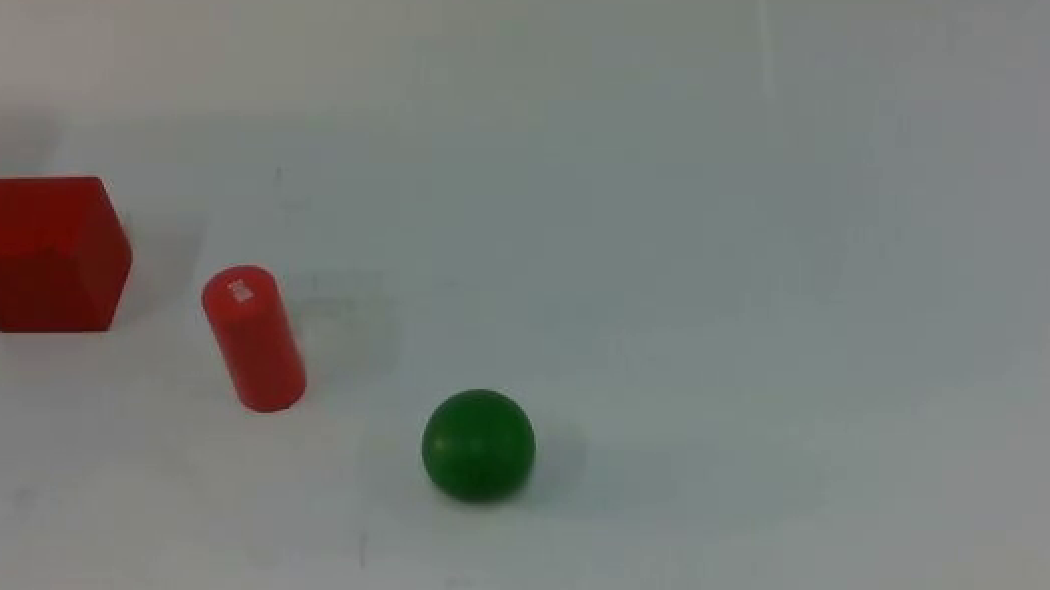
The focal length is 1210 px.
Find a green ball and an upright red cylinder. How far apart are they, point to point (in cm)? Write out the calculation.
Green ball: at (477, 445), depth ≈ 45.5 cm
Upright red cylinder: at (256, 337), depth ≈ 47.6 cm
Offset across the image ≈ 9.7 cm
Depth offset = 47.6 − 45.5 = 2.1 cm
Distance = √(offset across the image² + depth offset²) = √(9.7² + 2.1²) = 9.9 cm
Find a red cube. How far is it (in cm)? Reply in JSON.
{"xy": [46, 252], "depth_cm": 50.7}
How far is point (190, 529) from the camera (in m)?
0.473
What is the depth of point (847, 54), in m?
0.664
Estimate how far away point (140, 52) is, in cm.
68.4
